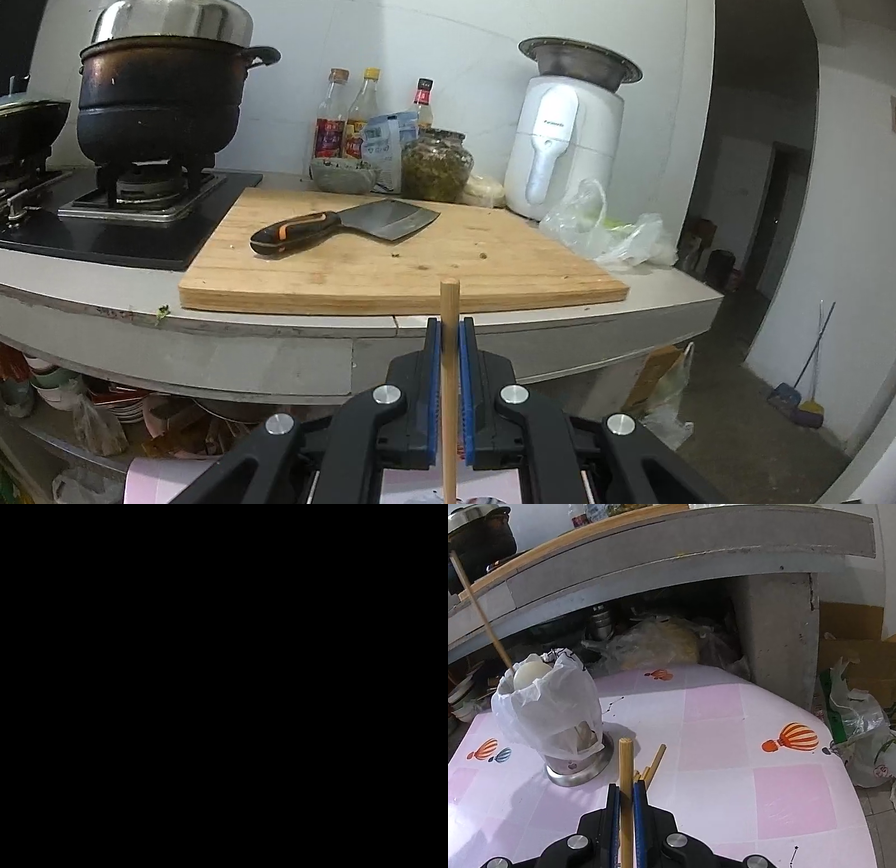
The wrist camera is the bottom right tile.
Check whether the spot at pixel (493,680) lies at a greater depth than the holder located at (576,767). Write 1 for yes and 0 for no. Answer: 1
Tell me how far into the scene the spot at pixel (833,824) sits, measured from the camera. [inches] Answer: 8.6 in
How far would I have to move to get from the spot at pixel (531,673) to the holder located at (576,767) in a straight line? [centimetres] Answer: 15.0 cm
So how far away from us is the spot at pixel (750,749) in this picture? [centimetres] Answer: 33.6 cm
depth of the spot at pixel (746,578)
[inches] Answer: 15.5 in
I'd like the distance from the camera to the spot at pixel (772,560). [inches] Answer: 14.2 in
